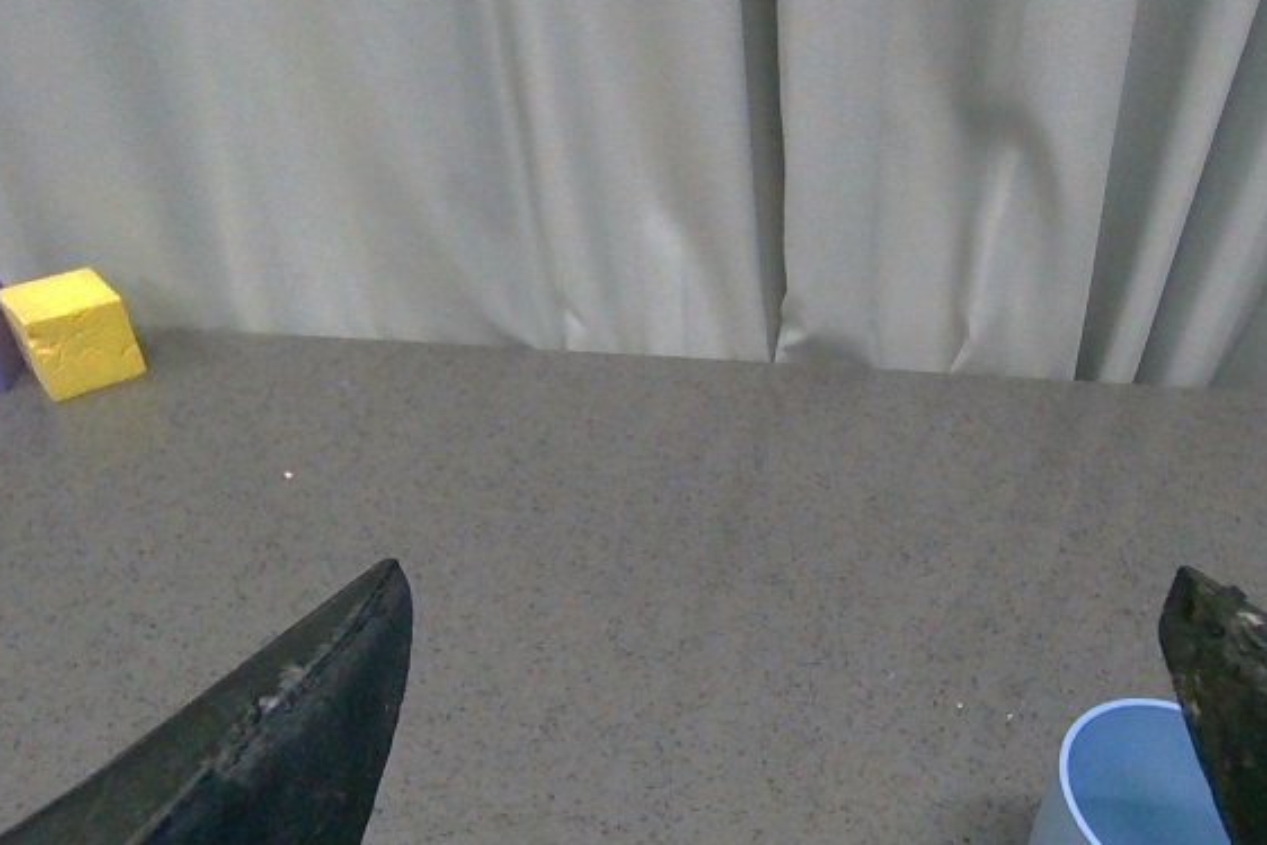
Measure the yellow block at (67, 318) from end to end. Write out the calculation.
Real size ≈ 8.3 cm
Edge pixels: (53, 276), (91, 391)
Size in the image = √((91 - 53)² + (391 - 276)²) = 121 px
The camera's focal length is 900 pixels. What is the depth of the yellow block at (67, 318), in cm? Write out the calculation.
Depth = focal length × real size / size in the image = 900 × 8.3 / 121 = 61.7 cm
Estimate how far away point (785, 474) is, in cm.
58.3
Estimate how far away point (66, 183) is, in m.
0.610
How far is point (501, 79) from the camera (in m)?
0.574
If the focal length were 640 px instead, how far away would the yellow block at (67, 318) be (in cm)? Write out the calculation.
Depth = focal length × real size / size in the image = 640 × 8.3 / 121 = 43.9 cm
